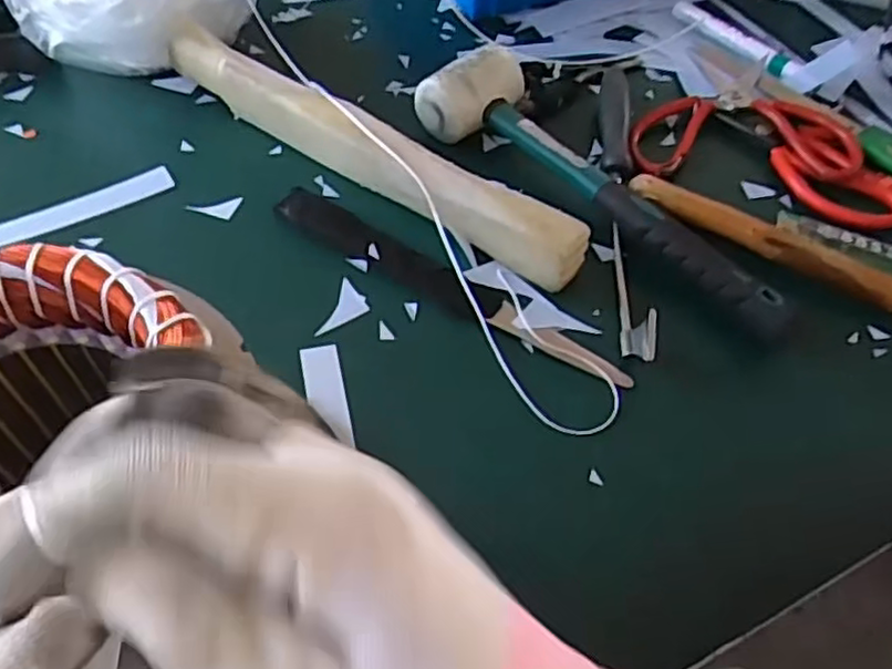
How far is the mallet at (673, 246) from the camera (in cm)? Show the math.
Endpoints: (420, 81), (793, 320)
True size ~ 28.5 cm
Size in pixels = sqrt((793 - 420)**2 + (320 - 81)**2) = 443 px
Focal length ~ 740 px
Depth = focal length * true size / size in pixels = 740 * 28.5 / 443 = 47.6 cm
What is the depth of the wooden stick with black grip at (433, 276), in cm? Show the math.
Endpoints: (282, 198), (628, 387)
True size ~ 23.6 cm
Size in pixels = sqrt((628 - 282)**2 + (387 - 198)**2) = 394 px
Depth = focal length * true size / size in pixels = 740 * 23.6 / 394 = 44.3 cm
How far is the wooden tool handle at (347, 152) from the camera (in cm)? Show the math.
Endpoints: (169, 53), (582, 264)
True size ~ 30.4 cm
Size in pixels = sqrt((582 - 169)**2 + (264 - 53)**2) = 464 px
Depth = focal length * true size / size in pixels = 740 * 30.4 / 464 = 48.5 cm
